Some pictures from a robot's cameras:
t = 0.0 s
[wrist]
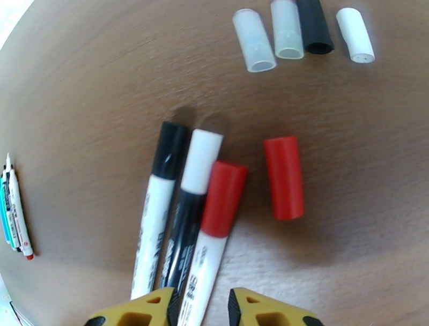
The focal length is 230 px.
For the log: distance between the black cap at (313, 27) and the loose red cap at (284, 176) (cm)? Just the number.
8.1
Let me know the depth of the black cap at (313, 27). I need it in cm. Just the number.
8.4
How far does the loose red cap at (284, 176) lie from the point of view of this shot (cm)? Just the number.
9.9
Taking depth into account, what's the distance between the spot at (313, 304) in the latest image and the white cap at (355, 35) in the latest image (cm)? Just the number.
15.9
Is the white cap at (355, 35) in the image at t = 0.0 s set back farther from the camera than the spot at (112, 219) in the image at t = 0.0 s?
no
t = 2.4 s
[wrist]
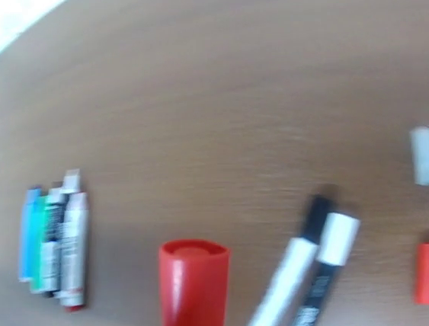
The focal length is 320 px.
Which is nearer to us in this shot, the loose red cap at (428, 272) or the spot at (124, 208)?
loose red cap at (428, 272)
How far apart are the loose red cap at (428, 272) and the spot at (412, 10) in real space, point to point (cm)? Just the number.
20.4
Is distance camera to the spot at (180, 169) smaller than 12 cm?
no
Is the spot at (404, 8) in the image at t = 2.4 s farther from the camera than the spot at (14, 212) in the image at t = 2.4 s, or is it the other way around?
spot at (14, 212) in the image at t = 2.4 s
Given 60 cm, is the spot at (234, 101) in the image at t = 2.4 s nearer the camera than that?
yes
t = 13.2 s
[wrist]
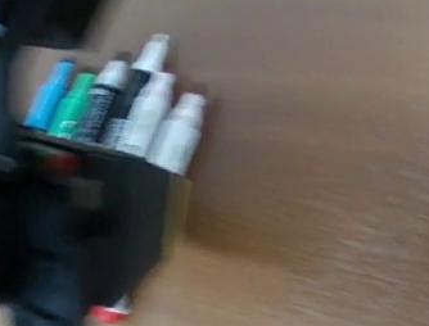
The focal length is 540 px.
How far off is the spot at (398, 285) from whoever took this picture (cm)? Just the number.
20.2
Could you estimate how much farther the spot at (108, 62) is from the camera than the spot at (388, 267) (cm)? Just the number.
13.9
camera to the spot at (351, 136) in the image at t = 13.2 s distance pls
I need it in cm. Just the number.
23.7
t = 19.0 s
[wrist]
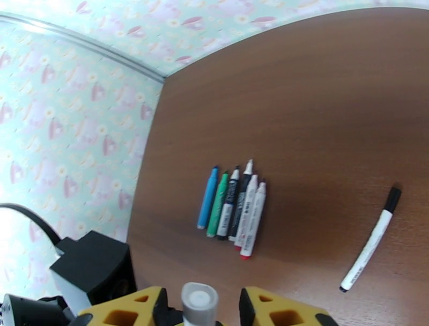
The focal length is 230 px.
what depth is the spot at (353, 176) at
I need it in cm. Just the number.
25.4
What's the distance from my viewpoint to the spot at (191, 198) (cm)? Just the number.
47.9
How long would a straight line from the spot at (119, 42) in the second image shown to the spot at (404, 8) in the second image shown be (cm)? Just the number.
30.6
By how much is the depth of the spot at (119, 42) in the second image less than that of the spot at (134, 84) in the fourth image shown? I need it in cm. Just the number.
37.0
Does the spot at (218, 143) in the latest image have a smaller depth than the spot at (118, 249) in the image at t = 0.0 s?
no
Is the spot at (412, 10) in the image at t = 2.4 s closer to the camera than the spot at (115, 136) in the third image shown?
yes
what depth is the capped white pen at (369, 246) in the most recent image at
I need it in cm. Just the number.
20.6
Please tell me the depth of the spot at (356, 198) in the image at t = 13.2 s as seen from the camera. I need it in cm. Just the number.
22.6
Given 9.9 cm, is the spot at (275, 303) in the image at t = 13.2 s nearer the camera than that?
no
